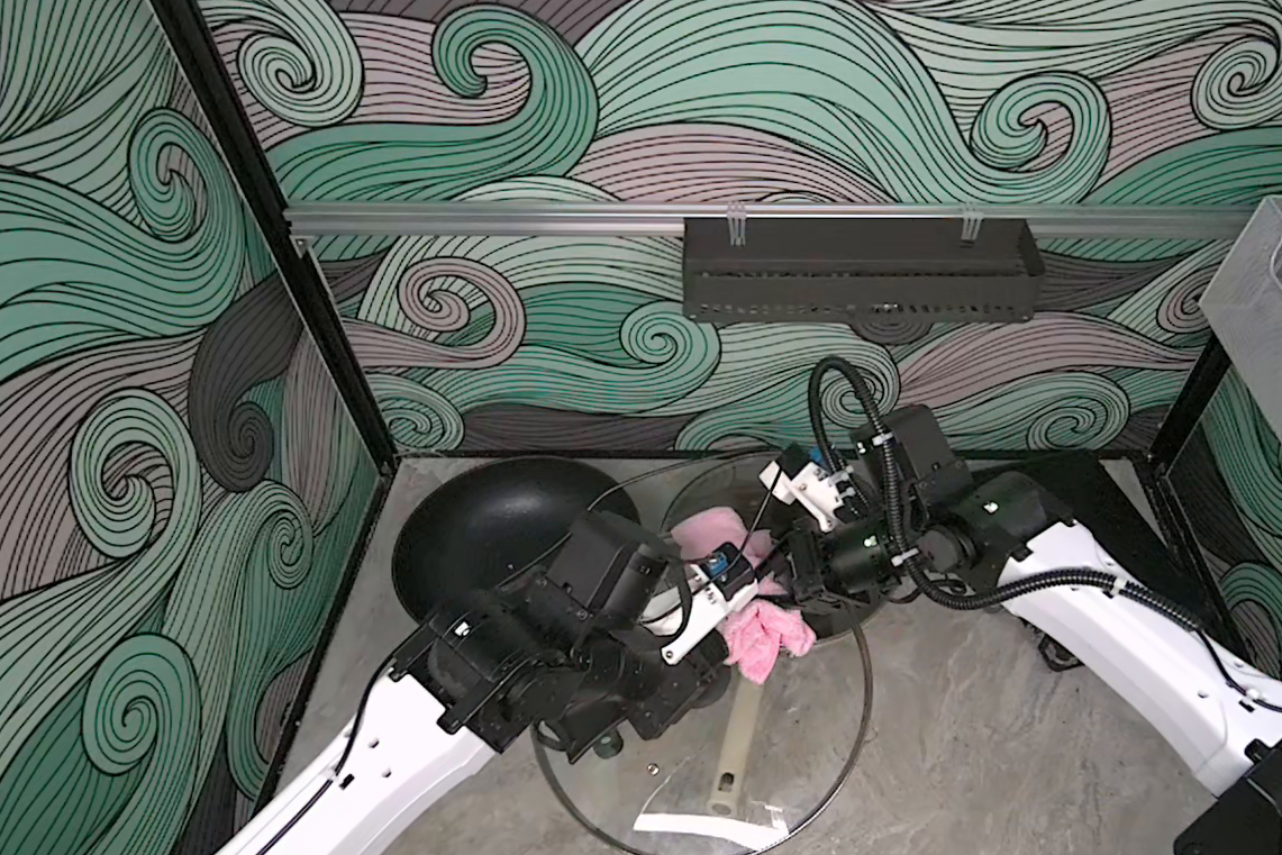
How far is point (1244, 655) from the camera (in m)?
1.07
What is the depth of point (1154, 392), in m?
1.19
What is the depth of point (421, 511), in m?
1.07
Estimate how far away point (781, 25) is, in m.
0.83
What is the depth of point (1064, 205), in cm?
97.5
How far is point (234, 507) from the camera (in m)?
0.92
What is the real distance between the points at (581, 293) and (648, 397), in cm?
18.1
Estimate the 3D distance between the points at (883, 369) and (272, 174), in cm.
80.4
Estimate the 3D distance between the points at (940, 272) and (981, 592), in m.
0.54
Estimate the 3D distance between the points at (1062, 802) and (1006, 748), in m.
0.08
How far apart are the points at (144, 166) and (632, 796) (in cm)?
76.3
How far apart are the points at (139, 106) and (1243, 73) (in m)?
1.11
